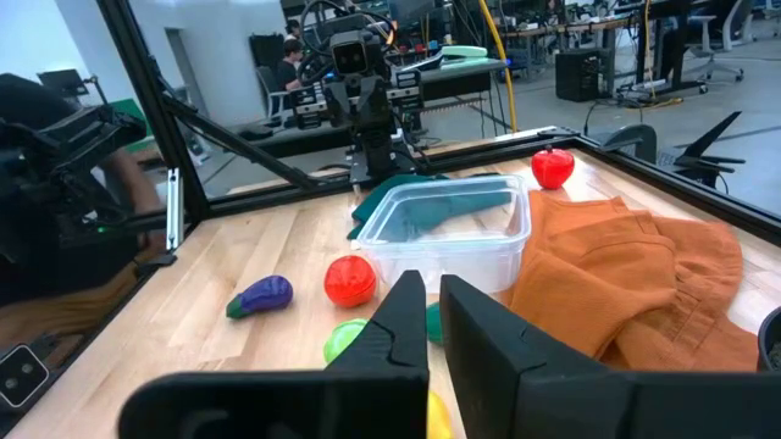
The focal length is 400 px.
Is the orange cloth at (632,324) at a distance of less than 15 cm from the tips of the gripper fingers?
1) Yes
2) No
2
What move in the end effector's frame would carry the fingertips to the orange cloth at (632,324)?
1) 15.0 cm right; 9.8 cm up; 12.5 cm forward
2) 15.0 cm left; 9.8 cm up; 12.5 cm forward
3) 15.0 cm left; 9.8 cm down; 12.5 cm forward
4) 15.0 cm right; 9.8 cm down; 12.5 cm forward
4
